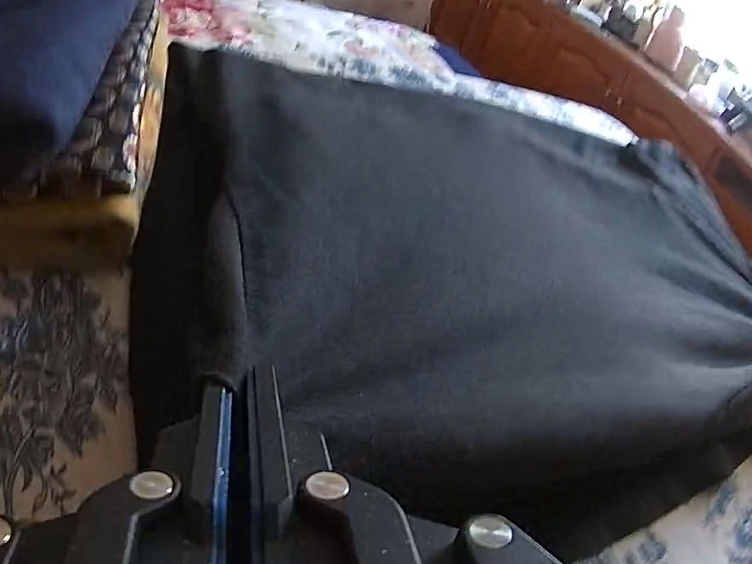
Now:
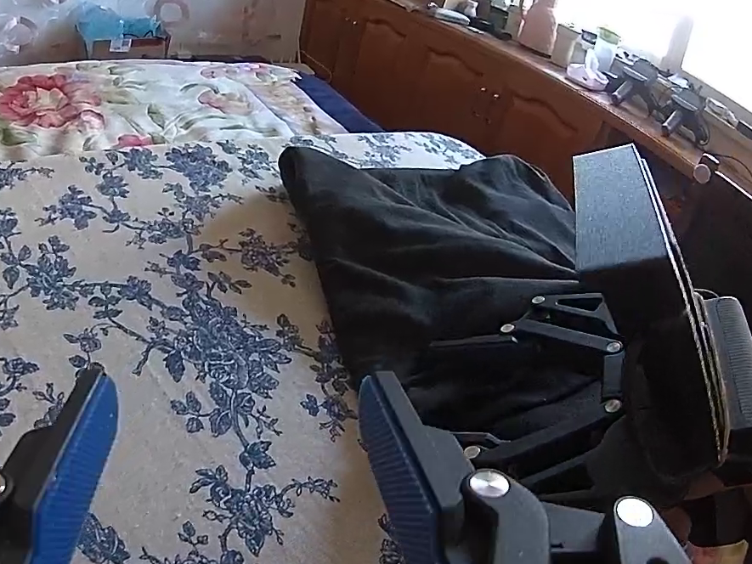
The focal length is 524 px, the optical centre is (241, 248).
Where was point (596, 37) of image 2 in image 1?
[718, 66]
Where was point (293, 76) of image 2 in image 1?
[431, 42]
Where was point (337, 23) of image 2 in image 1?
[471, 2]
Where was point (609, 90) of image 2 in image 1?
[725, 118]
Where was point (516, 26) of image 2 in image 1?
[644, 38]
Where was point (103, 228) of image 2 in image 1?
hidden
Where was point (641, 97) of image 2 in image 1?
out of view
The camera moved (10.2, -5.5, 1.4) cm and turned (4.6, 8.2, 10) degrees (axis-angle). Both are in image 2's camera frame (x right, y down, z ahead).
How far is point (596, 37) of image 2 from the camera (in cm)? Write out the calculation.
Same point in image 1: (718, 66)
Lens distortion: too large to triangulate
Depth by eye ≈ 130.9 cm
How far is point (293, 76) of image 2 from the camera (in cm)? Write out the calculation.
Same point in image 1: (431, 42)
Lens distortion: too large to triangulate
Depth by eye ≈ 151.7 cm
